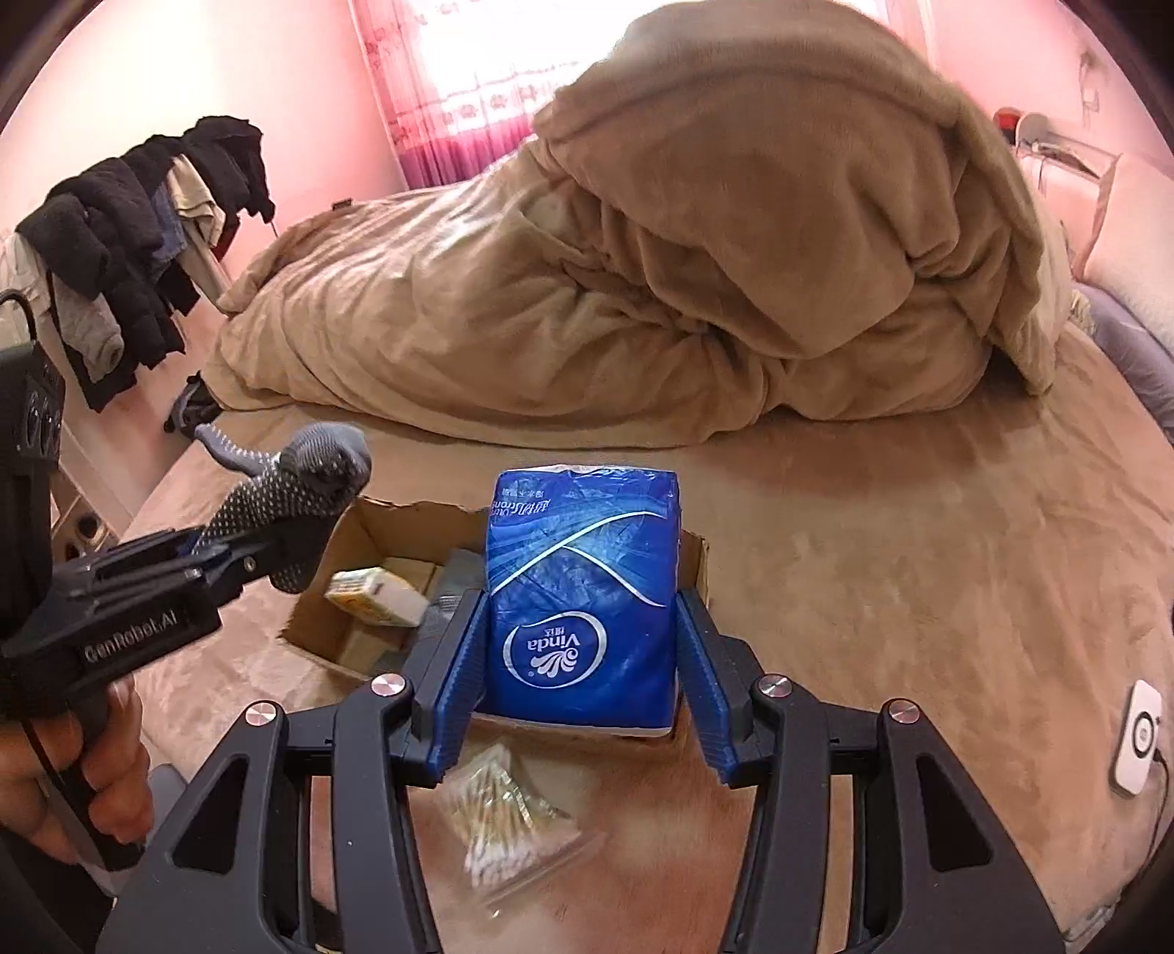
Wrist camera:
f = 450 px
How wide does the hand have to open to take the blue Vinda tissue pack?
approximately 49mm
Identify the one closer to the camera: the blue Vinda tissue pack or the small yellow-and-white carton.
the blue Vinda tissue pack
